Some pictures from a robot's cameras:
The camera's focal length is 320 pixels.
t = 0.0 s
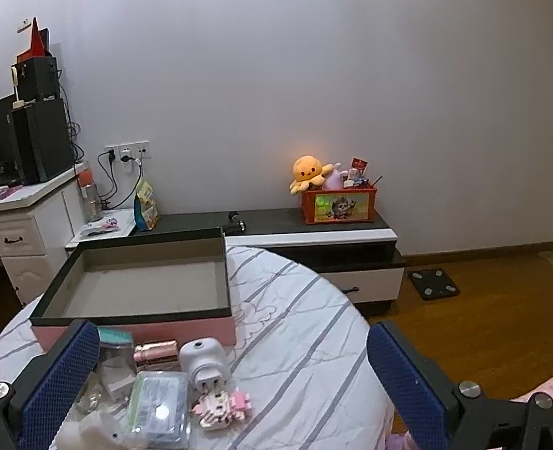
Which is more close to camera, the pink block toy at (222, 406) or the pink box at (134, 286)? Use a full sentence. Of the pink block toy at (222, 406) and the pink box at (134, 286), nearest the camera position is the pink block toy.
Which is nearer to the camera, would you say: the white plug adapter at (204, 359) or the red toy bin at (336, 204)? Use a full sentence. In the depth comparison of the white plug adapter at (204, 359) and the red toy bin at (336, 204), the closer one is the white plug adapter.
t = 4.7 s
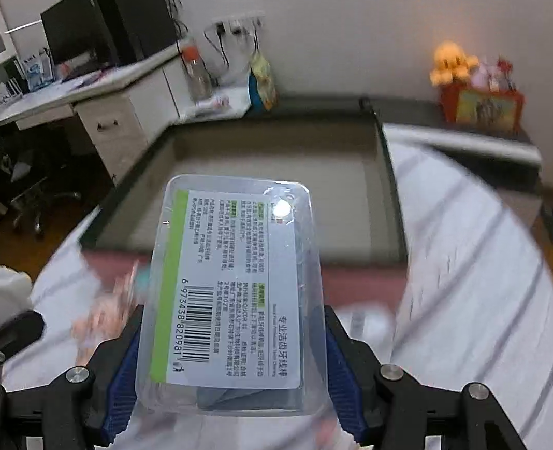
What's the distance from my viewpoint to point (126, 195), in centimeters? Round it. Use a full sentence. Along the camera's viewing axis, point (126, 195) is 32 cm out.
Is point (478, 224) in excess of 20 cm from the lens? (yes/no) Yes
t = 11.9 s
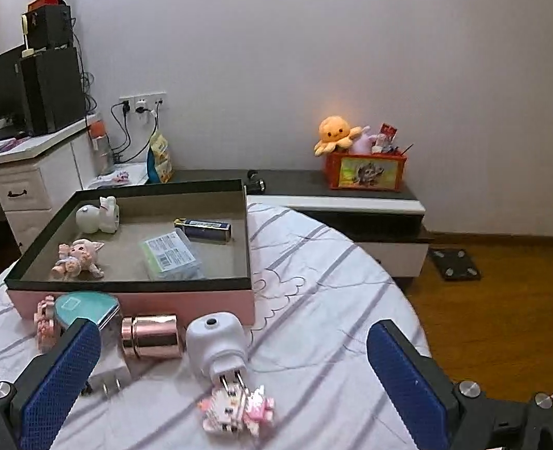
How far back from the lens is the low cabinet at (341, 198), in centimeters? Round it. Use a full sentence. The camera's distance to the low cabinet at (341, 198) comes out to 124 cm.
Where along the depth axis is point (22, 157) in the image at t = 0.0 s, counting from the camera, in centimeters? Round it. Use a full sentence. Point (22, 157) in the image at t = 0.0 s appears at a camera distance of 105 cm.
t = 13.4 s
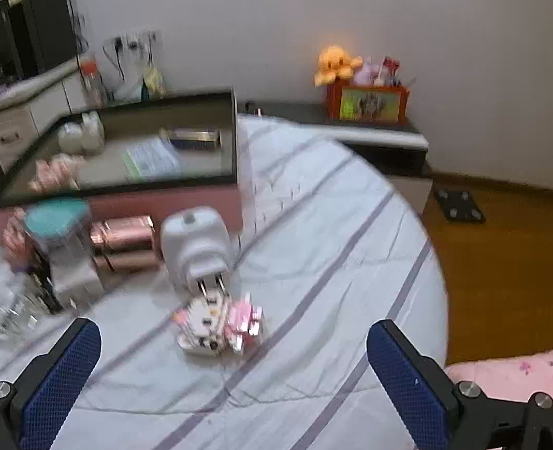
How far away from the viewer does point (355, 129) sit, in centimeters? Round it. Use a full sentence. Seen from the camera, point (355, 129) lies at a depth of 117 cm.
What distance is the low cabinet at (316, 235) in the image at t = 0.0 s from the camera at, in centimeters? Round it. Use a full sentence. From the lens, the low cabinet at (316, 235) in the image at t = 0.0 s is about 133 cm away.
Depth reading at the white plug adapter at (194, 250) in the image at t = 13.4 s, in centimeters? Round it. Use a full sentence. The scene depth at the white plug adapter at (194, 250) in the image at t = 13.4 s is 21 cm.
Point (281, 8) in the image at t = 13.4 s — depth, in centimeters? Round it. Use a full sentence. The estimated depth of point (281, 8) in the image at t = 13.4 s from the camera is 111 cm.
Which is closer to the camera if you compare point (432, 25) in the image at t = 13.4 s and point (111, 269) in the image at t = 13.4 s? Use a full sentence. In the comparison between point (432, 25) in the image at t = 13.4 s and point (111, 269) in the image at t = 13.4 s, the closer to the camera is point (111, 269) in the image at t = 13.4 s.
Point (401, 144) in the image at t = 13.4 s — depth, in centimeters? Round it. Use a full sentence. As far as I can tell, point (401, 144) in the image at t = 13.4 s is 112 cm from the camera.
